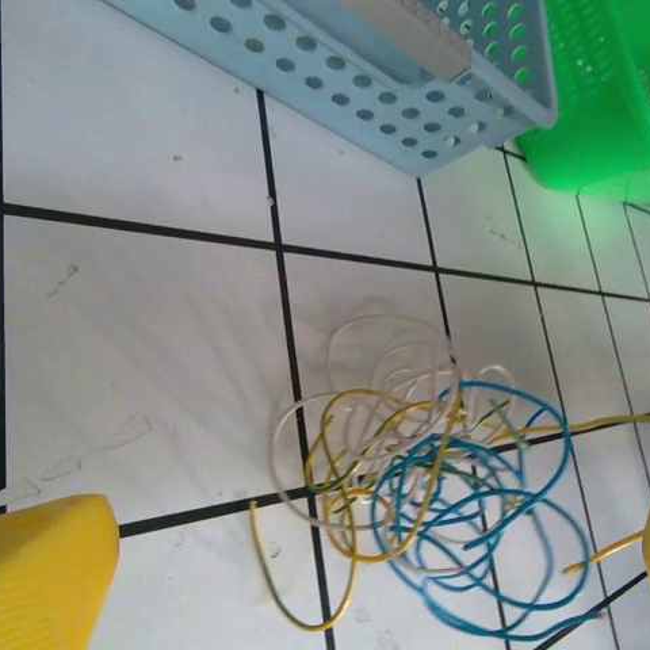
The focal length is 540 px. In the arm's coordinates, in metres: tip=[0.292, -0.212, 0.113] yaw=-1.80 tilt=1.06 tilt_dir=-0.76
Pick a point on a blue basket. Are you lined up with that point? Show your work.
Blue basket: at (347, 68)
Where the gripper would land, going straight down: (154, 531)
Error right in the picture ≈ 0.035 m
Error up in the picture ≈ 0.180 m
Picture right, in the arm's axes = (cos(yaw), sin(yaw)) = (cos(-1.80), sin(-1.80)) = (-0.227, -0.974)
Picture up, in the arm's axes = (-sin(yaw), cos(yaw)) = (0.974, -0.227)
Move = error right · picture right + error up · picture up = 0.035 · (-0.227, -0.974) + 0.180 · (0.974, -0.227) = (0.167, -0.075) m
New position = tip + move = (0.292, -0.212) + (0.167, -0.075) = (0.459, -0.287) m
Length of the move = √(0.167² + (-0.075)²) = 0.183 m
Lined up (within 0.02 m)? 0.183 ≥ 0.02, so no
